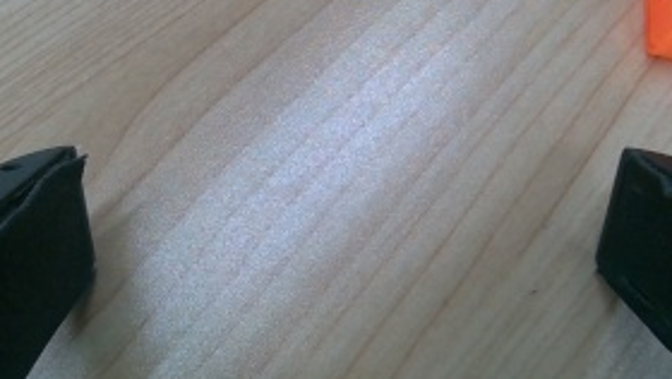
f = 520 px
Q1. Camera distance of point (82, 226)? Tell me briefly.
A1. Roughly 8.1 cm from the viewpoint.

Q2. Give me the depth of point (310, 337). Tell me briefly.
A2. Around 9.2 cm.

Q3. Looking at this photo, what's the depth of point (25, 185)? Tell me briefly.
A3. Roughly 7.0 cm from the viewpoint.

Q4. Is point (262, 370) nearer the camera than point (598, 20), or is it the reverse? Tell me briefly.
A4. Point (262, 370) is the nearer one.

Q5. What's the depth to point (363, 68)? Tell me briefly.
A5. Its depth is about 11.3 cm.

